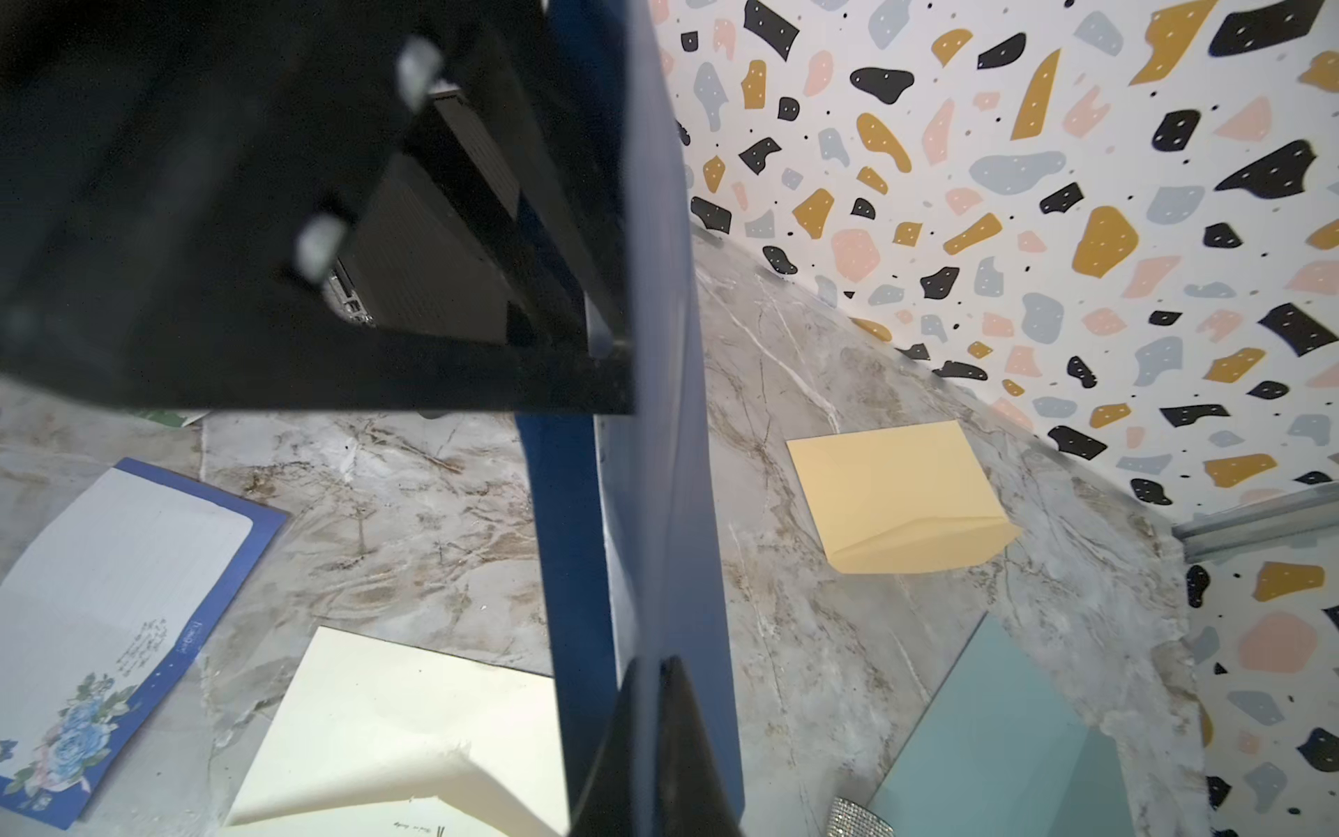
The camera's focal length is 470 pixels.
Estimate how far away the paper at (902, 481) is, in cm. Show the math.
Actual span ≈ 13.9 cm
Opposite edges: (896, 427), (914, 572)
Apparent span = √((914 - 896)² + (572 - 427)²) = 146 px
Distance = focal length × actual span / apparent span = 470 × 13.9 / 146 = 44.7 cm
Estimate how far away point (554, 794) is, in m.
0.30
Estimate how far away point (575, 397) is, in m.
0.08
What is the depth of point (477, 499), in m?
0.37
